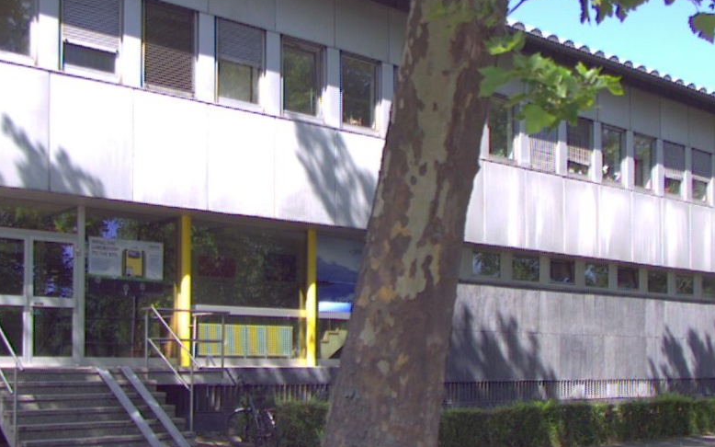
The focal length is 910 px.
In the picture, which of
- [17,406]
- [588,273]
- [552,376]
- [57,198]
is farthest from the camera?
[588,273]

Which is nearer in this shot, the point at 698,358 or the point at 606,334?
the point at 606,334

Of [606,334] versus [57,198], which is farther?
[606,334]

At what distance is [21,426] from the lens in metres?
11.3

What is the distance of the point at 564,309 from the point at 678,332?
5.42m

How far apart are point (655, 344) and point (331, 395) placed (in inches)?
473

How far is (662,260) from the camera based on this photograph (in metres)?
26.2

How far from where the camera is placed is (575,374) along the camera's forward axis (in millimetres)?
23769

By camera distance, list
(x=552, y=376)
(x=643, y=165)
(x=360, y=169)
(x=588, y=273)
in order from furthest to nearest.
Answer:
(x=643, y=165), (x=588, y=273), (x=552, y=376), (x=360, y=169)

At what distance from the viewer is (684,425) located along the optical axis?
17.2 m

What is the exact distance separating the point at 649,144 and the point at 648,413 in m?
11.6

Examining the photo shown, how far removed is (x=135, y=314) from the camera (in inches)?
647

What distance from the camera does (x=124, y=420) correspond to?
1233cm

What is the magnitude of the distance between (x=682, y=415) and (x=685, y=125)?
1224 centimetres

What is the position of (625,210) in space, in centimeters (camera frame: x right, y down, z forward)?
(694, -25, 2497)

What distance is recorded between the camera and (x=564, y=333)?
23696 mm

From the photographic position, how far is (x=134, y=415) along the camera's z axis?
1243 cm

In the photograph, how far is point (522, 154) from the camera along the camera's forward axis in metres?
22.4

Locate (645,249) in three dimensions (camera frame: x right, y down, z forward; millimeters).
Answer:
(7639, 743, 25476)

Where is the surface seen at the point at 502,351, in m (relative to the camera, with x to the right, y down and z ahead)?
(3.40, 2.95, 21.94)

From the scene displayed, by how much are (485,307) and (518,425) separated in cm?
783

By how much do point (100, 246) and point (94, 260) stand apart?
27cm

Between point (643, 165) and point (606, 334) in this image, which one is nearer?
point (606, 334)
